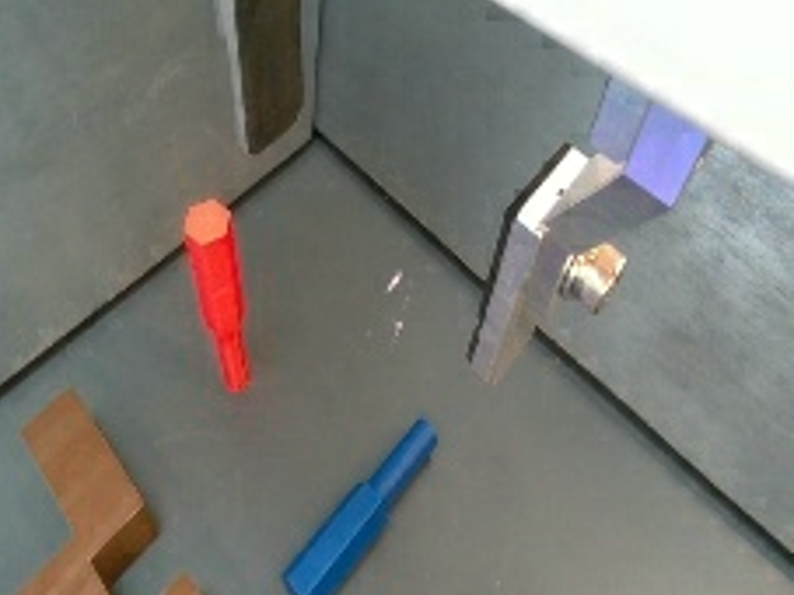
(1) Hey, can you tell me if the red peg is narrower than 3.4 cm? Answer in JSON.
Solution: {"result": true}
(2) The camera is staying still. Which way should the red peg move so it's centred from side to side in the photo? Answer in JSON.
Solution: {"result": "right"}
